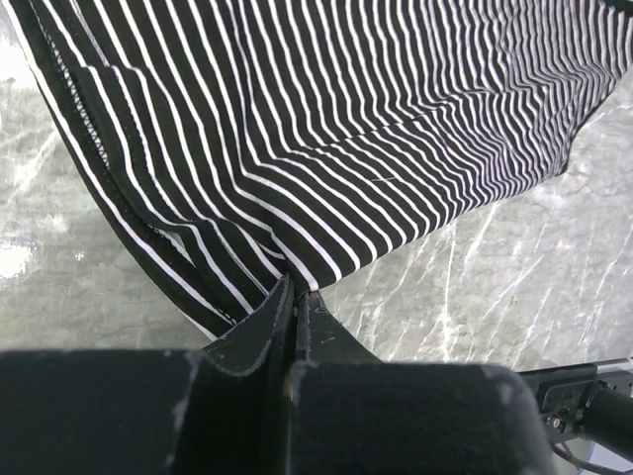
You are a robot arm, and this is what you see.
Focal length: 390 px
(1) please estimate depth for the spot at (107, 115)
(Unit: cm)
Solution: 17.0
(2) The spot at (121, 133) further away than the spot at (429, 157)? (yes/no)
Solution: no
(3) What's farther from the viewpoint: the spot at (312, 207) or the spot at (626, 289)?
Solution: spot at (626, 289)
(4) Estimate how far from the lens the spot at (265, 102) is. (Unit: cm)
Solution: 20.8
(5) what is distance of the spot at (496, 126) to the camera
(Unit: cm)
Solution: 29.0
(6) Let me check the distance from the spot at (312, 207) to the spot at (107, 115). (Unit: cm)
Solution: 10.5
